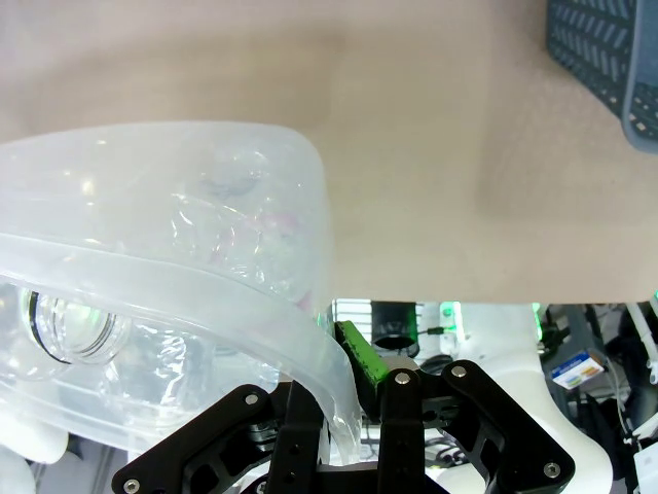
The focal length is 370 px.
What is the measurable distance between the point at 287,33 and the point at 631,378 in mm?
2247

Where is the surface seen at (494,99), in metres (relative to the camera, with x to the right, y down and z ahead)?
(0.126, -0.118, 0.250)

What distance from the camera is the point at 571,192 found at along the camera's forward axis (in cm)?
29.6

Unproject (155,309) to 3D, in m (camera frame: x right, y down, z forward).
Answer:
(-0.042, 0.013, 0.084)

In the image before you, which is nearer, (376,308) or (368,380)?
(368,380)

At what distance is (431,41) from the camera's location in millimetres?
226

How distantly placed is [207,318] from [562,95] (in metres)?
0.298

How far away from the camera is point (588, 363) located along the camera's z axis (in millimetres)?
1264

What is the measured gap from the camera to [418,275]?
15.11 inches

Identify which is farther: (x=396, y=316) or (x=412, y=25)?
(x=396, y=316)

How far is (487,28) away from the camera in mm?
212

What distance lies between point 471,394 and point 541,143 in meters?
0.256

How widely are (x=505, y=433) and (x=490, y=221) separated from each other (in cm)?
28.0

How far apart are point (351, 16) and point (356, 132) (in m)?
0.092

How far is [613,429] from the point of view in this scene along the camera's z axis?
1659mm

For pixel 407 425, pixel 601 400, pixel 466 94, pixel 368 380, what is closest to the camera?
pixel 407 425

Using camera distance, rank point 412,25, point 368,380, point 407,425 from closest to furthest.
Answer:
point 407,425, point 368,380, point 412,25

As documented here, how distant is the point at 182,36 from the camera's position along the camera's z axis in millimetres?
233

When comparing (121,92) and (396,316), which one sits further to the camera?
(396,316)

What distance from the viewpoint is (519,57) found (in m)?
0.223

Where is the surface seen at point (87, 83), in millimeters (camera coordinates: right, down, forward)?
(-214, -151, 256)

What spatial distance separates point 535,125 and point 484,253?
143mm

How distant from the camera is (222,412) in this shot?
0.313 ft
